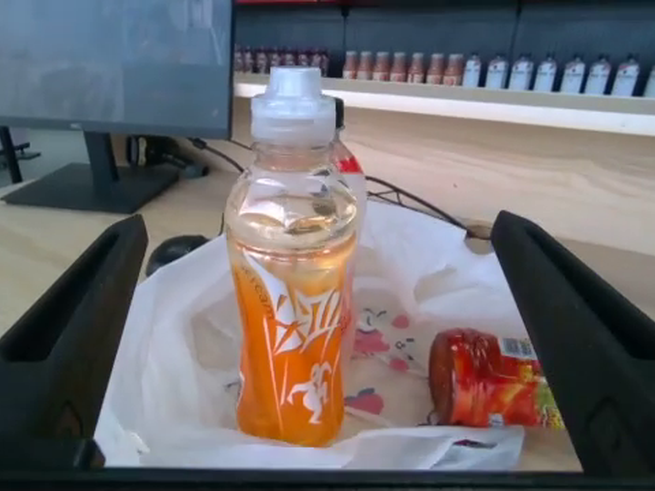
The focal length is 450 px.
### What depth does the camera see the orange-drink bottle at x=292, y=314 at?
234 mm

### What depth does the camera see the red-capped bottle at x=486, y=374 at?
306 mm

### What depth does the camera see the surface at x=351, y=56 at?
2185 mm

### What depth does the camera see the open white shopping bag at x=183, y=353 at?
369 mm

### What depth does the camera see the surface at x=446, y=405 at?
318 mm

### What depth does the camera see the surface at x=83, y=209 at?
668 mm

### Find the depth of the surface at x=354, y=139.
720 mm

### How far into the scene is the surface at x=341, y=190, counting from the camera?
226 mm

